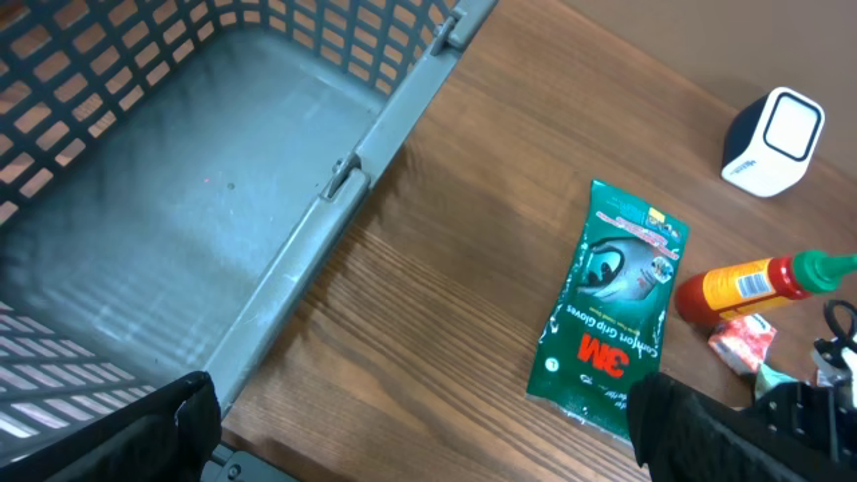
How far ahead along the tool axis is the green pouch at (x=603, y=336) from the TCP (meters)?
0.309 meters
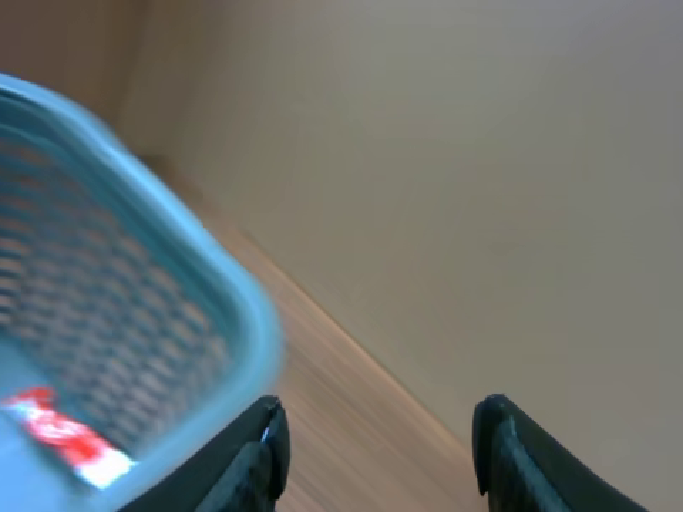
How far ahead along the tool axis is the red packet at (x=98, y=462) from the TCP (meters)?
0.203 meters
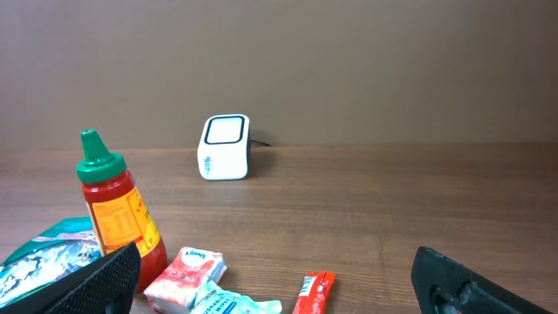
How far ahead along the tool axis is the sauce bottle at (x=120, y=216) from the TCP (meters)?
0.145 meters
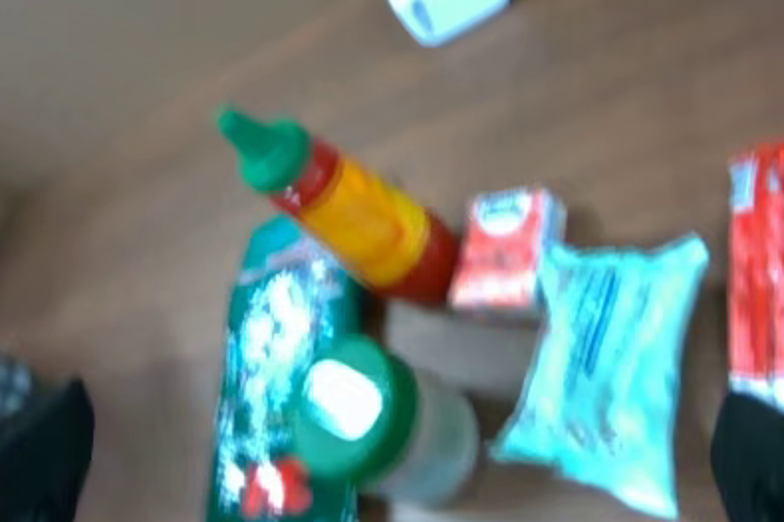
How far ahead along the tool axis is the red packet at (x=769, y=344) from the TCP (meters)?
0.151 meters
